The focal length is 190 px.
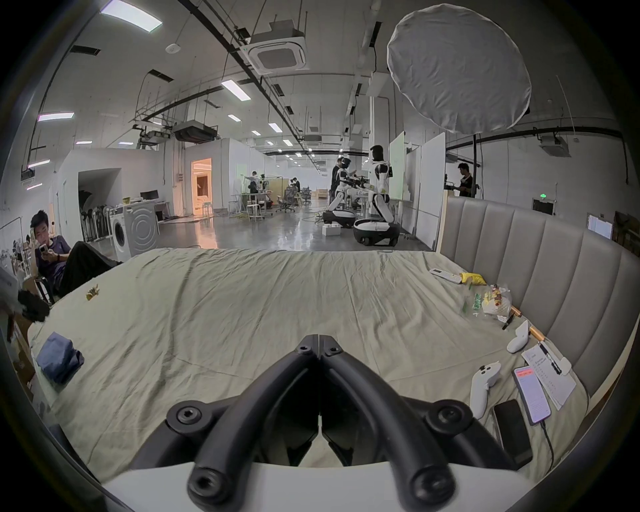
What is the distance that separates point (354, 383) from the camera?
65mm

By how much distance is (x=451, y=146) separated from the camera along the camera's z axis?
632.8 cm

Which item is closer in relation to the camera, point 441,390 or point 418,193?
point 441,390

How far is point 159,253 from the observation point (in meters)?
0.942

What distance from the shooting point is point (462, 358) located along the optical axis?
1.020ft

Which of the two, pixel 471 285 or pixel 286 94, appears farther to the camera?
pixel 286 94

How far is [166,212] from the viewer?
18.093ft

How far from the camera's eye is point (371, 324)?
45.7 cm

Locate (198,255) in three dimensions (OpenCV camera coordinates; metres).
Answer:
(-0.666, -0.004, 0.899)

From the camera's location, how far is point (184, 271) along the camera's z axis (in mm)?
708

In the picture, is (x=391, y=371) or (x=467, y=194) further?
(x=467, y=194)

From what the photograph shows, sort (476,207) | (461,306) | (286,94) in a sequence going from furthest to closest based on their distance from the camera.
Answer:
(286,94) > (476,207) > (461,306)

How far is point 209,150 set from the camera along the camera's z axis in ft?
18.894

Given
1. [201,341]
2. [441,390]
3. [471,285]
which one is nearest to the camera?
[441,390]

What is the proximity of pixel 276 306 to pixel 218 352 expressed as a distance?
21.8 cm

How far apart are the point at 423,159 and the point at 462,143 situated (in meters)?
6.202

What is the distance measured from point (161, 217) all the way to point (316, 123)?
7141mm

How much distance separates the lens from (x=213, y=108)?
4.827 m

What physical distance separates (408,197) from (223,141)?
263.82 inches

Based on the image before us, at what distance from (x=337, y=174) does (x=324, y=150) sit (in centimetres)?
397.6

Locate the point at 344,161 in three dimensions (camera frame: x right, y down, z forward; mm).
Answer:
(520, -2046, 3717)

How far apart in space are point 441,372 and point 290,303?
0.435 meters

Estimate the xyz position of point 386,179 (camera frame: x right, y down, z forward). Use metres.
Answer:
(0.959, -1.125, 2.504)
